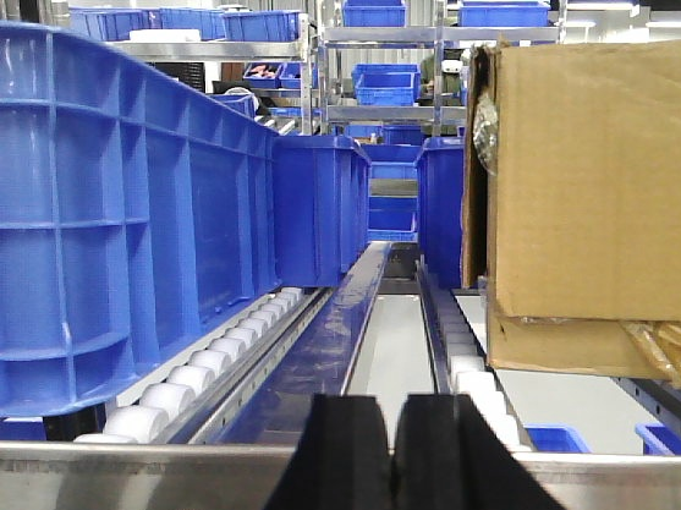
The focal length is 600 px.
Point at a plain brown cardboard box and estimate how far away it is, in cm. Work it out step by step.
Location: (624, 196)
Opposite edges: (622, 44), (622, 376)
Span in the image = 376 - 44 = 332 px
Actual span ≈ 18.7 cm
Depth = focal length · actual span / span in the image = 600 · 18.7 / 332 = 33.8 cm
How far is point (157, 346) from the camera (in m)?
0.318
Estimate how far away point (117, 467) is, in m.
0.209
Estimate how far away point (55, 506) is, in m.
0.213
